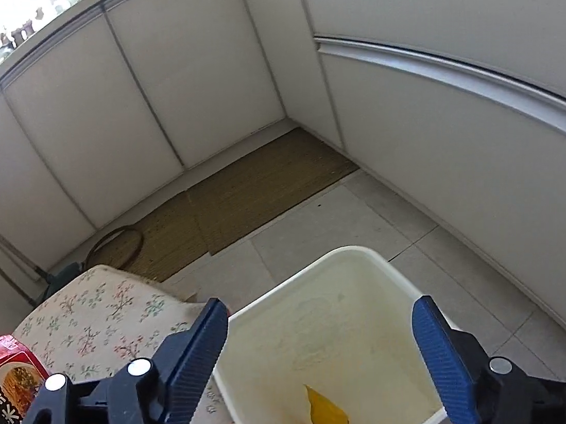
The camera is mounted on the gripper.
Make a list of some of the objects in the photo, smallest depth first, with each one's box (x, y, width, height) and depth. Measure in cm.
- white cabinet: [5, 16, 176, 211], 70.7 cm
- brown floor mat: [89, 129, 268, 152], 97.3 cm

